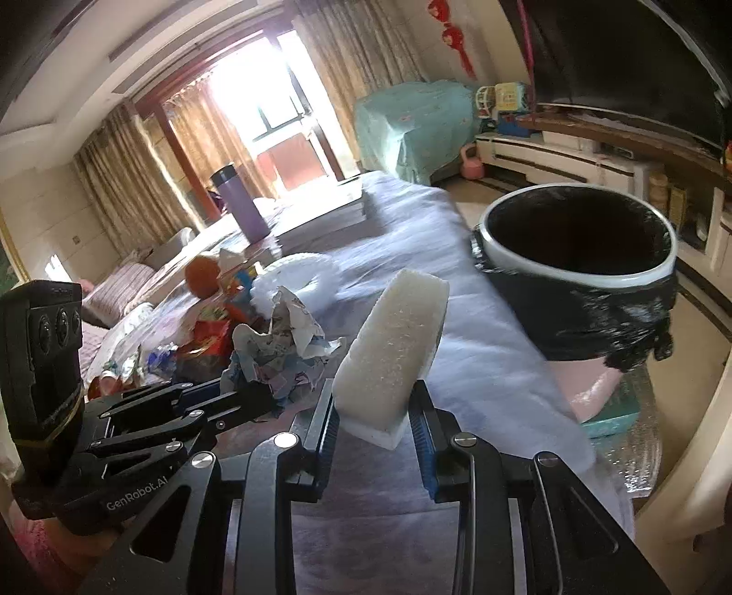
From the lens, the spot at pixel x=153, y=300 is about 1.5 meters away.
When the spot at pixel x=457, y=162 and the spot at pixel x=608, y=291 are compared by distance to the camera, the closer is the spot at pixel x=608, y=291.
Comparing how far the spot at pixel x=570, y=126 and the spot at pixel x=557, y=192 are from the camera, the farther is the spot at pixel x=570, y=126.
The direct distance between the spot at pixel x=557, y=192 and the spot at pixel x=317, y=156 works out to 3.4 meters.
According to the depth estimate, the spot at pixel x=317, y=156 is 3.0 meters from the camera.
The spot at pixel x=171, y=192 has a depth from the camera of 1.8 meters.
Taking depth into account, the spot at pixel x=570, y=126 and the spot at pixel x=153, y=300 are 2.5 meters apart.
